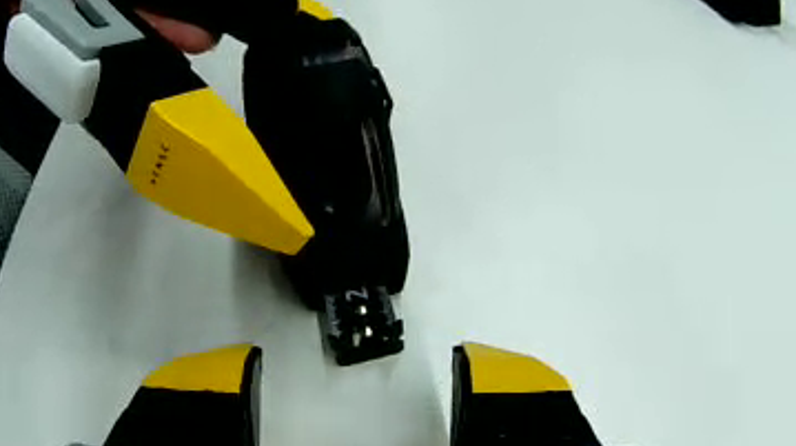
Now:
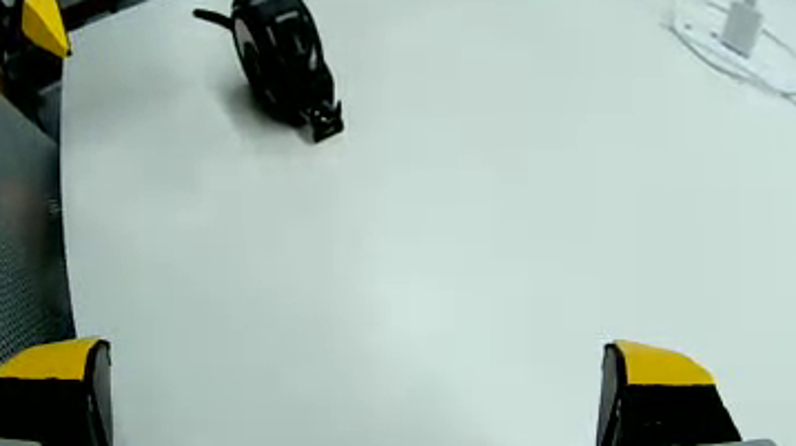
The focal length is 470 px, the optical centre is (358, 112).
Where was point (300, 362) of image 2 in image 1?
out of view
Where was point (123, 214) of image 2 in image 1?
[42, 346]
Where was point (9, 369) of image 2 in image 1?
on the gripper
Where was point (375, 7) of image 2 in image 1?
[538, 55]
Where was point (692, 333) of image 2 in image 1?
out of view
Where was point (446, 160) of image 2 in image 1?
out of view
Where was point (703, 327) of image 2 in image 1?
out of view
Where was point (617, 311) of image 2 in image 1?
out of view
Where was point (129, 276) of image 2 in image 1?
out of view
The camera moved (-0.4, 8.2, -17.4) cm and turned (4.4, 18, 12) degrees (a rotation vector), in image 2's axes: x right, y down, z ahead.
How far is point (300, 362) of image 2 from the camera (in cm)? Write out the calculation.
Match in image 1: out of view, so can't triangulate
Depth ≈ 18.6 cm
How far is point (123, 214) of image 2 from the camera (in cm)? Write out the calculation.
Match in image 1: (42, 346)
Lens distortion: too large to triangulate
Depth ≈ 27.5 cm
